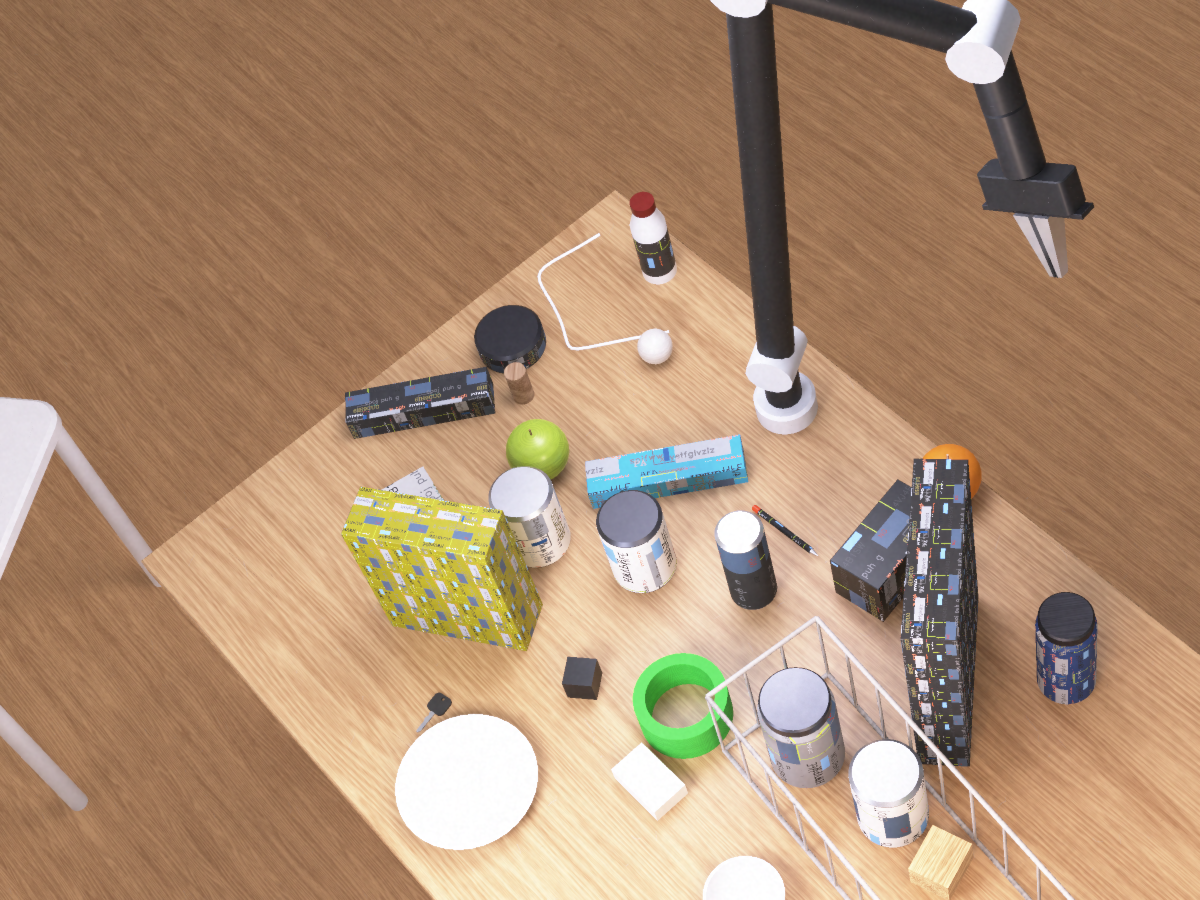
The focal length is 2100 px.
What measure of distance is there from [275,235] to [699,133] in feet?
2.478

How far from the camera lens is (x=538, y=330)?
2559 millimetres

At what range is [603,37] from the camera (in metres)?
3.760

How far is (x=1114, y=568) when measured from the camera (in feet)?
9.834

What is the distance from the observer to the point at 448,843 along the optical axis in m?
2.225

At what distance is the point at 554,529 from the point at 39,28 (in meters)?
2.174

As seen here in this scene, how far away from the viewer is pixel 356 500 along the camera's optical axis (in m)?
2.256

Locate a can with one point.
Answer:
(510,337)

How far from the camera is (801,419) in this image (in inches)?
95.60

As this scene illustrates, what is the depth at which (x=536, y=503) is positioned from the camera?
7.644 ft

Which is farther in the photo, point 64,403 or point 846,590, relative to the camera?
point 64,403

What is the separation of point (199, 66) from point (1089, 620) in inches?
93.42

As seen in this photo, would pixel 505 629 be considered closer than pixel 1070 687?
No

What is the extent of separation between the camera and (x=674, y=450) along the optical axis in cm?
242.9

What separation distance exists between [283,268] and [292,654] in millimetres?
1323

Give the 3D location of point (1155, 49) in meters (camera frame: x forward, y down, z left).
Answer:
(3.508, -0.670, -0.929)

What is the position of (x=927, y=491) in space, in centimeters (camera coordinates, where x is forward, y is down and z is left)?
(204.6, 4.0, -31.9)

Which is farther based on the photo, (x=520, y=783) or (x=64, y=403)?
(x=64, y=403)
